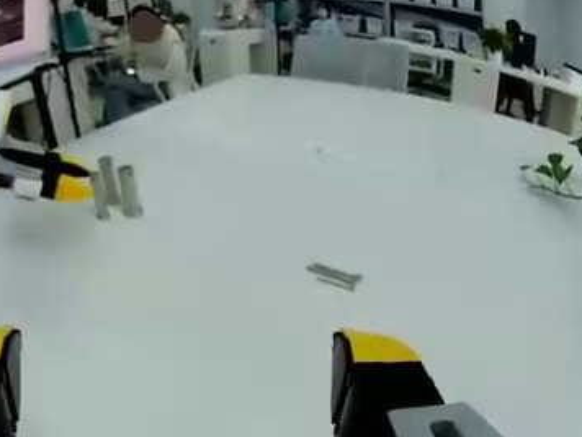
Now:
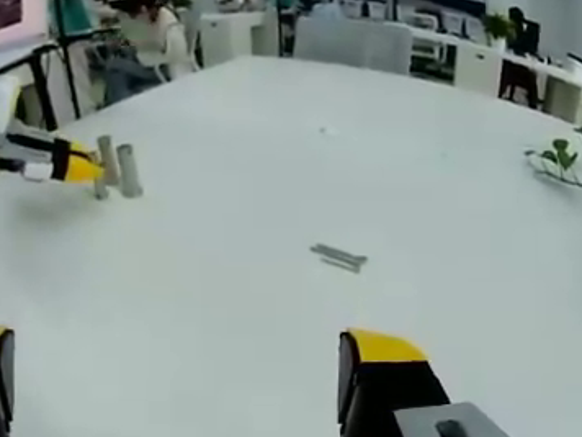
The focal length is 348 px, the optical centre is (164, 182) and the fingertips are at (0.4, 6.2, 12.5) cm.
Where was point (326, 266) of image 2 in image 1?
[322, 285]
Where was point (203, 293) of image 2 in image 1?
[202, 311]
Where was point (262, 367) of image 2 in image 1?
[259, 382]
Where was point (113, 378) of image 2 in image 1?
[113, 393]
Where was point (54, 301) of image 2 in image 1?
[54, 316]
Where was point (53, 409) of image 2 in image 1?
[53, 422]
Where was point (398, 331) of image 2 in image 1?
[391, 332]
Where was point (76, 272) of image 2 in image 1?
[77, 289]
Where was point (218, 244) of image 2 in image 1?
[216, 264]
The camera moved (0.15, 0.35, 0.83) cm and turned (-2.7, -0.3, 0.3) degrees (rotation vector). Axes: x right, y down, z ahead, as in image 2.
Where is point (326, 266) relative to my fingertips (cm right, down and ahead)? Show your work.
Match in image 1: (322, 285)
Lens distortion: too large to triangulate
Estimated depth ≈ 28.5 cm
Right of the camera ≈ 14.6 cm
Down from the camera ≈ 7.6 cm
Offset = (right, down, depth) − fingertips = (14.6, 7.6, 28.5) − (0.4, 6.2, 12.5) = (14.2, 1.4, 16.0) cm
If I closed now, would that point be between the fingertips? no
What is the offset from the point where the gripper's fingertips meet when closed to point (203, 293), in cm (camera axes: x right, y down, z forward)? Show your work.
Match in image 1: (202, 311)
Lens distortion: small
Without the rotation = (202, 311) rotated by (2.7, 0.3, -0.3) degrees = (204, 293)
Disparity in x = 204 − 203 = 1 px, too small to triangulate
Estimated depth ≈ 28.3 cm
Right of the camera ≈ 3.3 cm
Down from the camera ≈ 9.4 cm
Offset = (right, down, depth) − fingertips = (3.3, 9.4, 28.3) − (0.4, 6.2, 12.5) = (2.9, 3.2, 15.8) cm
If I closed now, would that point be between the fingertips? no
